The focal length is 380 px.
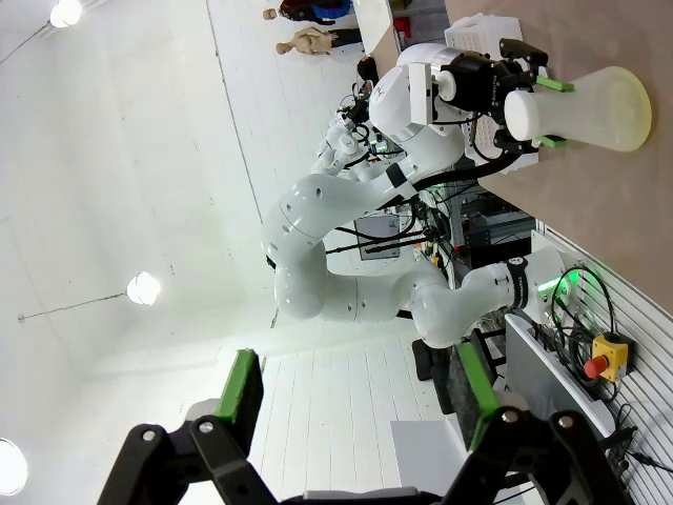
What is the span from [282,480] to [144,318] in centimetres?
344.6

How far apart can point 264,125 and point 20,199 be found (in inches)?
121.98

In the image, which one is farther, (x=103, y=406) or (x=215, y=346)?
(x=215, y=346)

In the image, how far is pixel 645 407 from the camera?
529 millimetres

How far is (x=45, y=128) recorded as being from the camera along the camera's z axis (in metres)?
3.645

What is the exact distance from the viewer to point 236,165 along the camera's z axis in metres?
4.319

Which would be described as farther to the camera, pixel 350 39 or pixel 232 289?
pixel 232 289

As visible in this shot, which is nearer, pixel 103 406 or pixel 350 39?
pixel 103 406

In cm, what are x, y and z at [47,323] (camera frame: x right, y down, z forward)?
(-336.6, 76.0, 344.3)

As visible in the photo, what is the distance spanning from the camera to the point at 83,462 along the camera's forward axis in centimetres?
259.9

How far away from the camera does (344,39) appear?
12.546ft

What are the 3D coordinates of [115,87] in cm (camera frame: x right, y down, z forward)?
(-276.1, -208.7, 379.8)

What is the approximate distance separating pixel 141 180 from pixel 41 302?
1.952 metres

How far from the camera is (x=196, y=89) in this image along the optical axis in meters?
3.950

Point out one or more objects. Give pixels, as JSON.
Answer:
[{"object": "flask", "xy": [593, 102]}]

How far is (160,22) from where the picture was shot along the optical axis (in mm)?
3583

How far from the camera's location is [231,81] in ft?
13.030

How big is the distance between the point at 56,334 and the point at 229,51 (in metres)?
3.892
